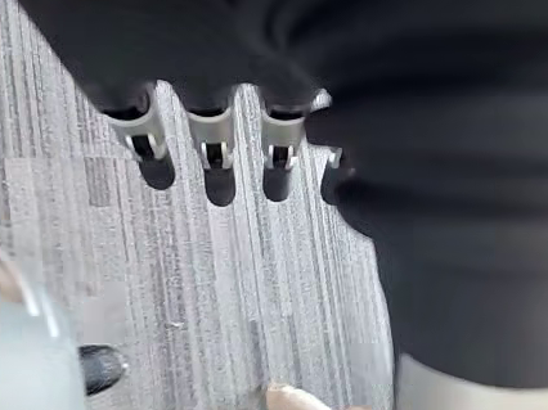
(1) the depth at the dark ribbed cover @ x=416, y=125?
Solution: 5.4 centimetres
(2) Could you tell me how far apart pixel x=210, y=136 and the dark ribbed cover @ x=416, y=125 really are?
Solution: 12.0 centimetres
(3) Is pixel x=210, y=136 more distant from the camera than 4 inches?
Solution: Yes
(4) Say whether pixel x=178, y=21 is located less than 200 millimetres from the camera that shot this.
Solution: Yes
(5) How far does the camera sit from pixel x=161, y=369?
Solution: 52.5 centimetres
